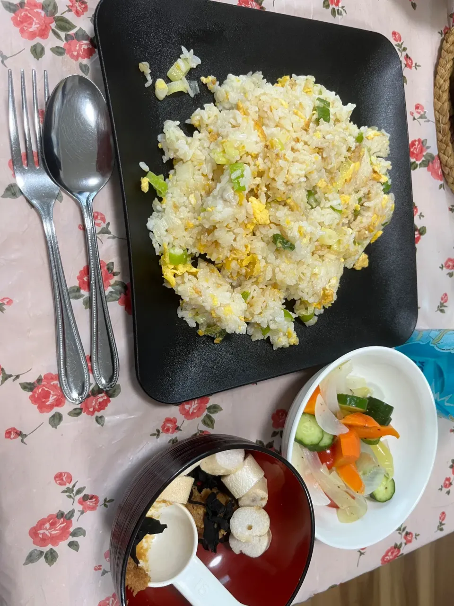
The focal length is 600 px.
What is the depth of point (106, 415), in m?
0.34
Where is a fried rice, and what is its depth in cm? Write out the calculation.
Location: (268, 205)
Edges: (215, 339), (314, 79)
Apparent span = sqrt((314 - 215)**2 + (339 - 79)**2) = 278 px
Real span ~ 15.9 cm
Depth = focal length * real span / apparent span = 600 * 15.9 / 278 = 34.3 cm
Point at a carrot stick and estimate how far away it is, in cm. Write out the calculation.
Location: (376, 432)
Edges: (343, 421), (397, 432)
Apparent span = sqrt((397 - 343)**2 + (432 - 421)**2) = 55 px
Real span ~ 3.6 cm
Depth = focal length * real span / apparent span = 600 * 3.6 / 55 = 39.3 cm
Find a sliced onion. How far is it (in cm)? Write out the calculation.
Location: (309, 474)
Edges: (295, 442), (322, 504)
Apparent span = sqrt((322 - 295)**2 + (504 - 442)**2) = 68 px
Real span ~ 4.3 cm
Depth = focal length * real span / apparent span = 600 * 4.3 / 68 = 37.9 cm
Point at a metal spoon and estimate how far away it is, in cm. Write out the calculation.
Location: (83, 182)
Edges: (71, 75), (108, 388)
Apparent span = sqrt((108 - 71)**2 + (388 - 75)**2) = 315 px
Real span ~ 17.0 cm
Depth = focal length * real span / apparent span = 600 * 17.0 / 315 = 32.4 cm
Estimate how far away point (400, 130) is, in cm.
39.6
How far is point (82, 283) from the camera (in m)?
0.34
